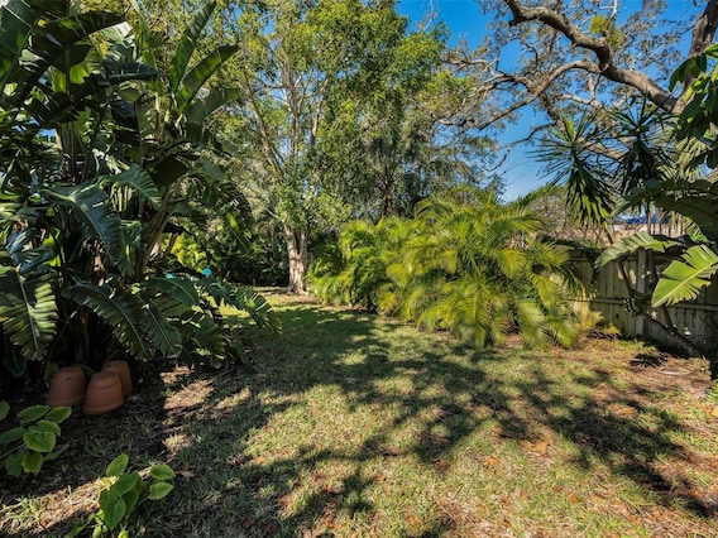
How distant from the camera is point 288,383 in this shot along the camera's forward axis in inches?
173

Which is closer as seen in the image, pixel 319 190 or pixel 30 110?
pixel 30 110

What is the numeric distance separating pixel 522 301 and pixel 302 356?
12.4ft

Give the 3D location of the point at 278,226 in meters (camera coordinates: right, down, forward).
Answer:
(-3.47, -1.81, 15.38)

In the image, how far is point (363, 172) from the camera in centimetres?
1309

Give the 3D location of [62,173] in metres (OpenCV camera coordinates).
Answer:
(-3.43, -1.10, 4.04)

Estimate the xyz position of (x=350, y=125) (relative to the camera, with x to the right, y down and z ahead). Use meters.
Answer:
(-0.28, -4.35, 11.02)

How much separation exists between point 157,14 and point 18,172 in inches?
301

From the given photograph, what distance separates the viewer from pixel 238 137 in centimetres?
1185

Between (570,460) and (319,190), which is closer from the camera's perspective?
(570,460)

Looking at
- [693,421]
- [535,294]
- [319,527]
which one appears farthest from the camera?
[535,294]

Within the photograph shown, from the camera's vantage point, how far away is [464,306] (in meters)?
6.32

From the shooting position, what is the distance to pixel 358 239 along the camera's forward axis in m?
10.2

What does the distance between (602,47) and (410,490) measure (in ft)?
33.4

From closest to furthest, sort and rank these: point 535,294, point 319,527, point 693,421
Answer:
1. point 319,527
2. point 693,421
3. point 535,294

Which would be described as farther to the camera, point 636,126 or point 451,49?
point 451,49

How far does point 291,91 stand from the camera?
1166cm

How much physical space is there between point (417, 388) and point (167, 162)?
3.89m

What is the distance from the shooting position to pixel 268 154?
12.1 m

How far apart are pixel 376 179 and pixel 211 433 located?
11.8 meters

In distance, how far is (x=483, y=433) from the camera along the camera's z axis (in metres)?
3.23

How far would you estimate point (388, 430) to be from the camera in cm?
328

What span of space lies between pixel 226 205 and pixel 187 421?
10.8 feet
